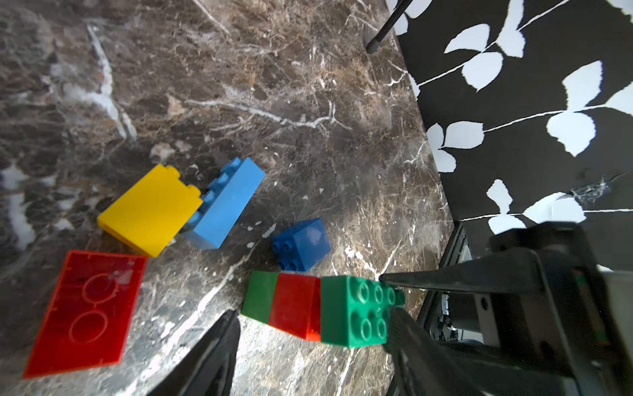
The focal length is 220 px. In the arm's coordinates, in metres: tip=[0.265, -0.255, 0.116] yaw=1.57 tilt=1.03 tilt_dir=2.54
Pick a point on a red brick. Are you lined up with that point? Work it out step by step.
Red brick: pixel (86, 308)
Where the gripper would land if it went straight down: (217, 298)
Error right in the image ≈ -0.071 m
Error up in the image ≈ 0.002 m
Image right, in the arm's axes = (cos(yaw), sin(yaw)) = (cos(1.57), sin(1.57)) = (0.001, 1.000)
Image up, in the arm's axes = (-sin(yaw), cos(yaw)) = (-1.000, 0.001)
Move = error right × image right + error up × image up = -0.071 × (0.001, 1.000) + 0.002 × (-1.000, 0.001) = (-0.002, -0.071) m
Target = tip + move = (0.265, -0.255) + (-0.002, -0.071) = (0.263, -0.326) m
Distance to move = √((-0.002)² + (-0.071)²) = 0.071 m
Lined up (within 0.02 m)? 0.071 ≥ 0.02, so no
